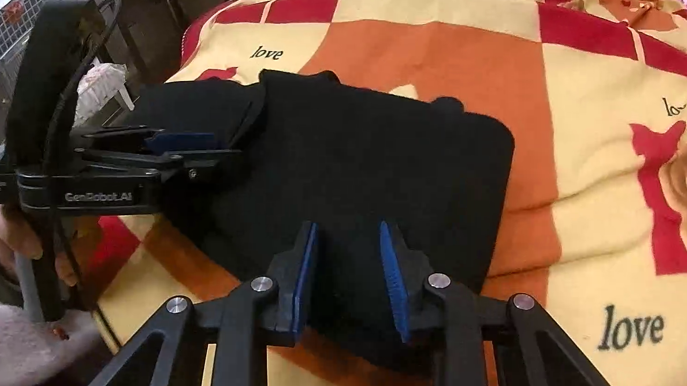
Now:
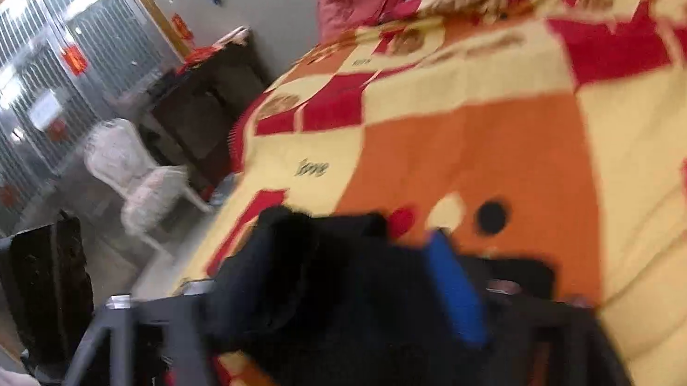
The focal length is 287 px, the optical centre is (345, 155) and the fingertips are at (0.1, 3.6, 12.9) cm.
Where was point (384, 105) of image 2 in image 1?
[356, 9]
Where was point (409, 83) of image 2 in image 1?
out of view
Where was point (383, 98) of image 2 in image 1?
[356, 3]
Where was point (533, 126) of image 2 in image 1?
[496, 54]
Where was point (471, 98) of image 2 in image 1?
[441, 20]
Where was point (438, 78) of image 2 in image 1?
out of view
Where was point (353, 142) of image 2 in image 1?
[315, 35]
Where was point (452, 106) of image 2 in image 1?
[422, 22]
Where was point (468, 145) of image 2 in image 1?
[430, 53]
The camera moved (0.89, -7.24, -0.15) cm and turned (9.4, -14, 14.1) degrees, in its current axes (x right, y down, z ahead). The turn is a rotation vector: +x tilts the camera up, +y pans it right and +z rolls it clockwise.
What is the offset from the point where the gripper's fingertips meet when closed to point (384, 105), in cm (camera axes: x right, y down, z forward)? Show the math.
In image 1: (356, 9)
Lens distortion: too large to triangulate
Depth by eye ≈ 33.4 cm
Right of the camera ≈ 4.7 cm
Down from the camera ≈ -5.9 cm
From the fingertips = (right, down, depth) - fingertips = (4.7, -5.9, 33.4) - (0.1, 3.6, 12.9) = (4.6, -9.5, 20.5) cm
Between the fingers? no
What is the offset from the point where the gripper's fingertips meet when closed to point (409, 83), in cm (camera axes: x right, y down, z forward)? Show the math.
In image 1: out of view, so can't triangulate
Depth by eye ≈ 31.5 cm
Right of the camera ≈ 7.3 cm
Down from the camera ≈ -8.3 cm
From the fingertips = (right, down, depth) - fingertips = (7.3, -8.3, 31.5) - (0.1, 3.6, 12.9) = (7.2, -11.9, 18.6) cm
Between the fingers? no
